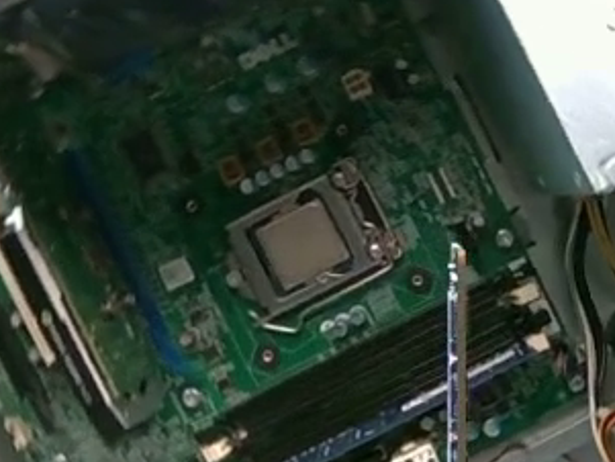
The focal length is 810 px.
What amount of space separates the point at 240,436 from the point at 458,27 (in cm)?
19.8

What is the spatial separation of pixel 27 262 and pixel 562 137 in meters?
0.20

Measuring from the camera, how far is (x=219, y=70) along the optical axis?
1.205 feet

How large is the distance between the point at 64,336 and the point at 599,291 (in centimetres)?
22.8

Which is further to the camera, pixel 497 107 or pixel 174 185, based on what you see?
pixel 174 185

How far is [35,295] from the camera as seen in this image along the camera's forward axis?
307 millimetres

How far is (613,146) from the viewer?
0.697 ft

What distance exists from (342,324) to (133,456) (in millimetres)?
112

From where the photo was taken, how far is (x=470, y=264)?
35.7 cm

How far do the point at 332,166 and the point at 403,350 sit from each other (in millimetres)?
87

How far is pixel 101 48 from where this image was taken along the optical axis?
0.30 meters

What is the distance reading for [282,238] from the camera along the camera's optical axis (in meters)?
0.36

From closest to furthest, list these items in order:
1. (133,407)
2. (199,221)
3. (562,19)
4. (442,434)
(562,19), (133,407), (442,434), (199,221)

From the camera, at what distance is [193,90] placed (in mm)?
369

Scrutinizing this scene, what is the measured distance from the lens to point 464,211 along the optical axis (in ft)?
1.17

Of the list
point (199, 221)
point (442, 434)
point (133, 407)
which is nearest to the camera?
point (133, 407)

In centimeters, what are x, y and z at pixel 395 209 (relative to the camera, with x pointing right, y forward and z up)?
(4.0, 36.1, 1.0)

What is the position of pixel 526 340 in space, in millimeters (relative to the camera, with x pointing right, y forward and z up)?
(94, 339, -47)

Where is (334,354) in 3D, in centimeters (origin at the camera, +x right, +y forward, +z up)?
(1.3, 36.2, -5.5)

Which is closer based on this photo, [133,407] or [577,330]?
[133,407]

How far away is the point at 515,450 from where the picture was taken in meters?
0.37

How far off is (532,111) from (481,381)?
13.6 cm

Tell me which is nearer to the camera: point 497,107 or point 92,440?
point 497,107
